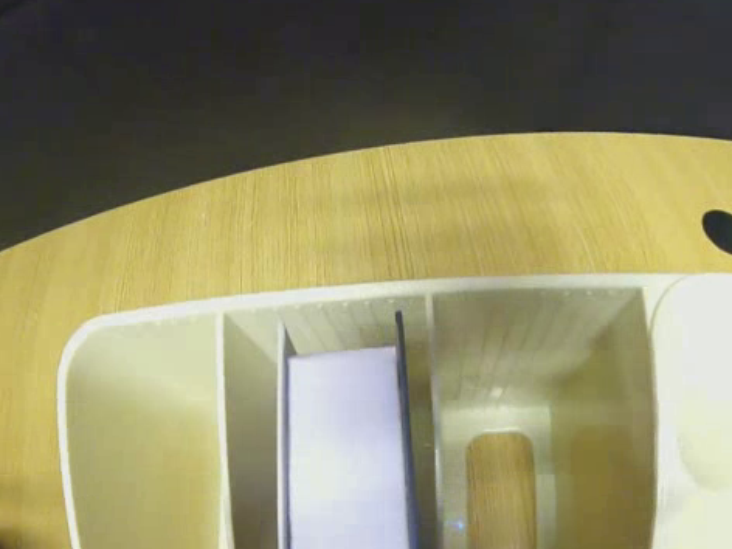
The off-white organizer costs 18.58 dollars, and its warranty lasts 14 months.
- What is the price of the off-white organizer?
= The off-white organizer costs 18.58 dollars.
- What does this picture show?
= It shows an off-white container split into compartments, one of which holds a white block-like item, resting on a wood-grain surface with a dark area beyond it.
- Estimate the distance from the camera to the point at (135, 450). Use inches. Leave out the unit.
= 9.3
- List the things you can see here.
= A wood-grain table, an off-white divided organizer, and a white block-like item with a dark edge inside it.
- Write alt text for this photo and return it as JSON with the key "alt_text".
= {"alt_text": "A pale divided organizer on a light wood-grain surface, seen from above"}
